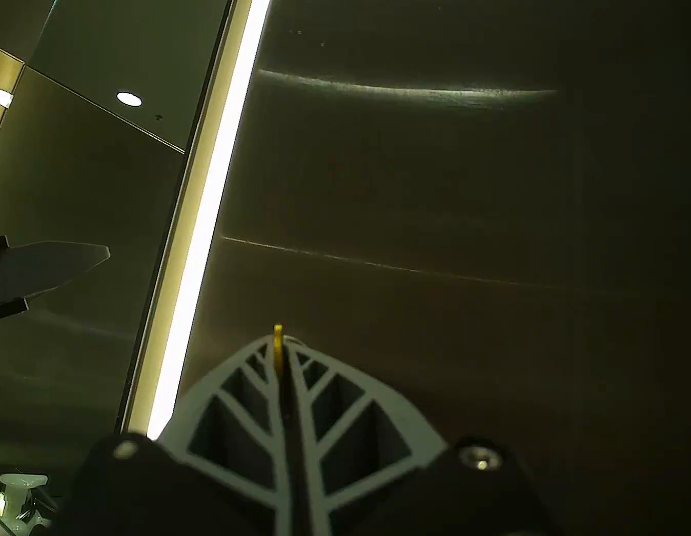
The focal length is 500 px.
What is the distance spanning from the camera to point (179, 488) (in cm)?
6.9

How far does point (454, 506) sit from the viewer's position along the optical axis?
6.6cm

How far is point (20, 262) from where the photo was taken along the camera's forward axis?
0.230 m

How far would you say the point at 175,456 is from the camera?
7.7cm

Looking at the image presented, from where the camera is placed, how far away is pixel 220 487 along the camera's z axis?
0.074 metres

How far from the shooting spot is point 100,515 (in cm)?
6.3

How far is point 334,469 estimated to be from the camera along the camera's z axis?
82mm

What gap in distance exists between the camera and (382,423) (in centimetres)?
9.1

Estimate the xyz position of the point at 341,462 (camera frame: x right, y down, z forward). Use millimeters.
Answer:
(0, 32, 84)

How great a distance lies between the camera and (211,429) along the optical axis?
0.090 meters
